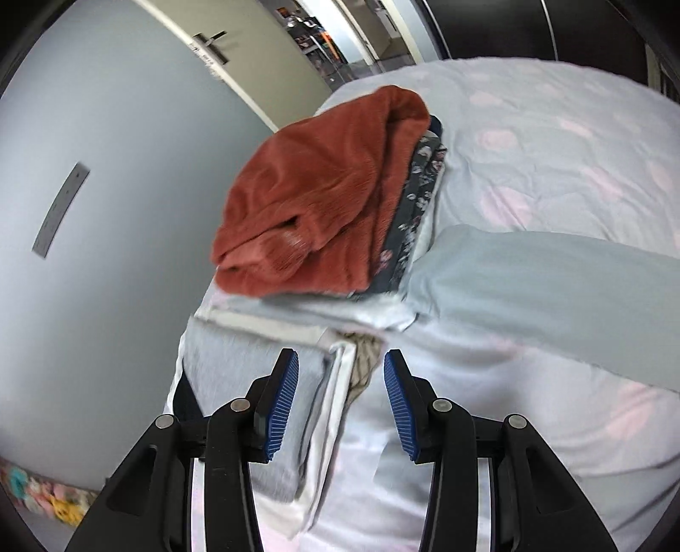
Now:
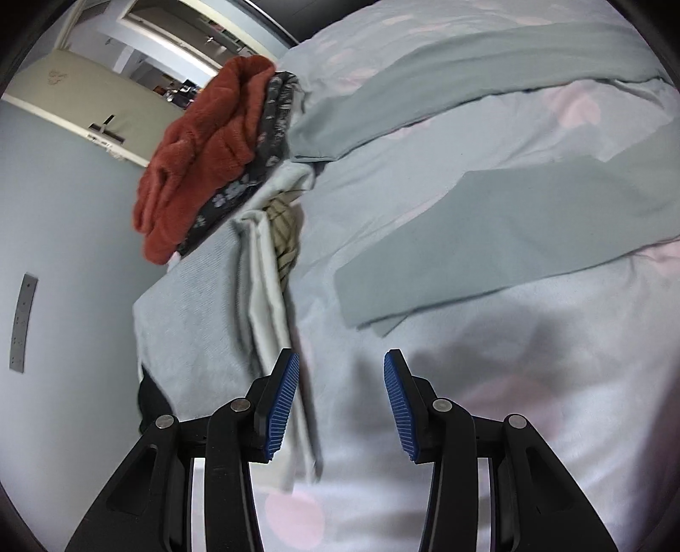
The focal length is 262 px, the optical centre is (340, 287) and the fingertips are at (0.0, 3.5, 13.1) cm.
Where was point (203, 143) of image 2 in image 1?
[322, 248]
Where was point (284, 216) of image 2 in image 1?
[369, 359]
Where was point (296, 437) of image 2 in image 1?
[310, 509]
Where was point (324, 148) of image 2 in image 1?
[437, 298]
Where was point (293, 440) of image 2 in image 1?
[307, 509]
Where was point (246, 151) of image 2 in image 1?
[364, 282]
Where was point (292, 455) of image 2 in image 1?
[303, 521]
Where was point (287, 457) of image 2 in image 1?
[299, 521]
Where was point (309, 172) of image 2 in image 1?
[410, 319]
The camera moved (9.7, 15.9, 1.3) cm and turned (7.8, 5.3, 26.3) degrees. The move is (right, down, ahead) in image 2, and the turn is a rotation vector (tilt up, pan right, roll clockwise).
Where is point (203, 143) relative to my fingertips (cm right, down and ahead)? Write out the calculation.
In image 1: (322, 248)
Lens distortion: too large to triangulate
Depth ~ 21.2 cm
Right of the camera ~ -14.1 cm
Down from the camera ~ -14.9 cm
Offset = (right, down, depth) - fingertips = (-14.1, -14.9, 21.2) - (0.0, 3.5, 13.1) = (-14.1, -18.4, 8.1) cm
Would closing now pinch that exact spot? no
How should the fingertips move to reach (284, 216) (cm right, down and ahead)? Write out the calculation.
In image 1: (369, 359)
Lens distortion: small
Corrected for the turn = (369, 359) rotated by (-7.8, -5.3, -26.3) degrees = (384, 381)
Parallax in y = 381 - 216 = 165 px
Pixels from centre = 381 - 287 = 94 px
Depth = (focal length * move down - pixels from centre * move ahead) / parallax = (262 * 15.9 - 94 * 1.3) / 165 = (4165.8 - 122.2) / 165 = 4043.6 / 165 = 24.5 cm
Right of the camera ~ -5.6 cm
Down from the camera ~ -7.0 cm
Offset = (right, down, depth) - fingertips = (-5.6, -7.0, 24.5) - (0.0, 3.5, 13.1) = (-5.6, -10.5, 11.4) cm
Would closing now pinch that exact spot? no
